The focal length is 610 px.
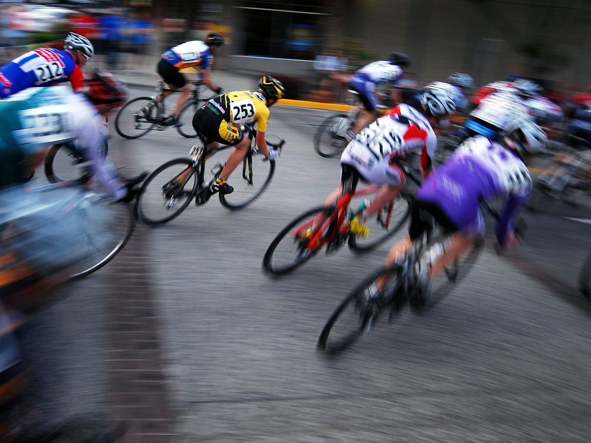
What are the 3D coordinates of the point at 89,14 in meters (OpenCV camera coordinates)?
(-4.98, -5.01, 14.31)

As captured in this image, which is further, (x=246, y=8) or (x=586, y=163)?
(x=246, y=8)

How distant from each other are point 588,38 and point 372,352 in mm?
17776

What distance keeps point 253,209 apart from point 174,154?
2.29 meters

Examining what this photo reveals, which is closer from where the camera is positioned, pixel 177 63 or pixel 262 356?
pixel 262 356

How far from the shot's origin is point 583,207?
9.18 metres

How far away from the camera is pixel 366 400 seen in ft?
12.1

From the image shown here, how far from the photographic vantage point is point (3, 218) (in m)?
2.63

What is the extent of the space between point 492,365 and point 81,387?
2.77 m

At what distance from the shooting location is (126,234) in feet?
16.6

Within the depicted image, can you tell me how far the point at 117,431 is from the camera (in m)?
3.09

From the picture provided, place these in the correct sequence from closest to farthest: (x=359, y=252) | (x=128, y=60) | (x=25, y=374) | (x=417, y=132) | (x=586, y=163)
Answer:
(x=25, y=374)
(x=417, y=132)
(x=359, y=252)
(x=586, y=163)
(x=128, y=60)

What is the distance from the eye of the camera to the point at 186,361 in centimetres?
382

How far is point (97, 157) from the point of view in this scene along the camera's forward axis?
434 centimetres

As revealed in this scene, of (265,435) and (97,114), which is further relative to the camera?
(97,114)

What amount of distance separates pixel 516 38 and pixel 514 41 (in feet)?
0.33

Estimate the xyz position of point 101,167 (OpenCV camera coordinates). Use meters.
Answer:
(-1.43, -0.40, 4.37)

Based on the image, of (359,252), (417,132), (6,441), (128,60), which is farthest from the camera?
(128,60)

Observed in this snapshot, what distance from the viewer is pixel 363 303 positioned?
399 centimetres

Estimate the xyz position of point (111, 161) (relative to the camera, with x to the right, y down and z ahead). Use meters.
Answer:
(-2.46, -0.81, 7.95)

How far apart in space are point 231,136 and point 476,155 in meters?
2.66

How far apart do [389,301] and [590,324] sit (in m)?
2.20

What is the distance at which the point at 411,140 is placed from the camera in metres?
5.05
